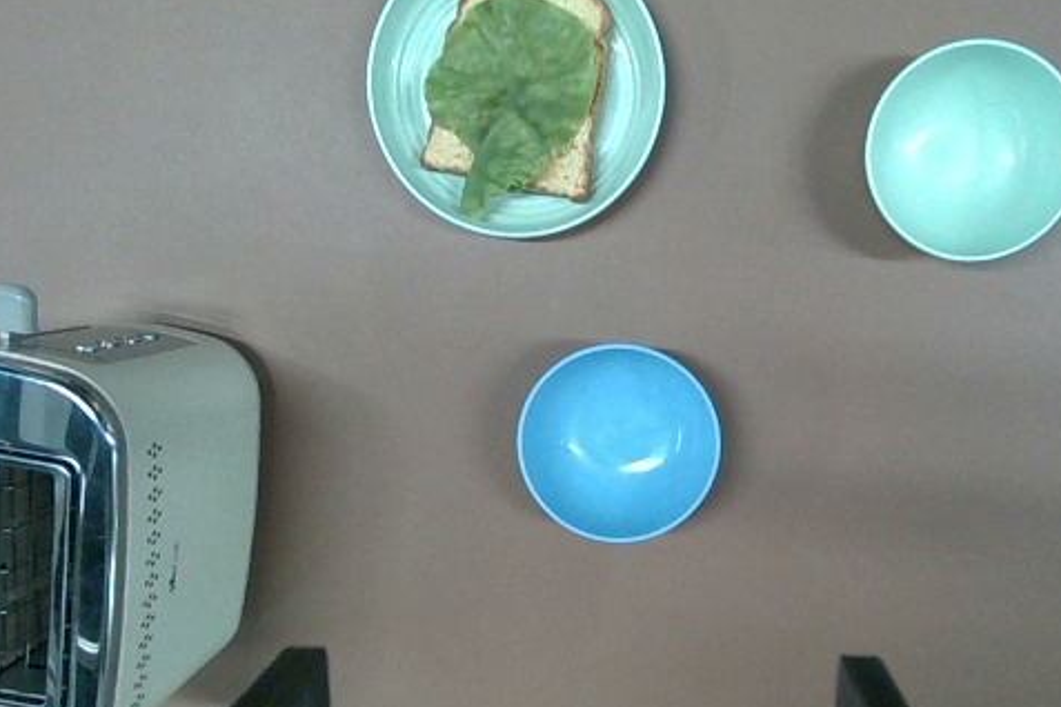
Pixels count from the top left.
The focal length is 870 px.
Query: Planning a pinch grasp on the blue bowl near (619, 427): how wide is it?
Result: Approx. 14 cm.
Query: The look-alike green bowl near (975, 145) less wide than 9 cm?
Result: Nope.
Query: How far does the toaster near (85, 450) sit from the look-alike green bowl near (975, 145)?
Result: Approx. 57 cm.
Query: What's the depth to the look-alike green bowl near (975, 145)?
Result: Approx. 57 cm.
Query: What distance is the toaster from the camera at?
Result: Approx. 46 cm.
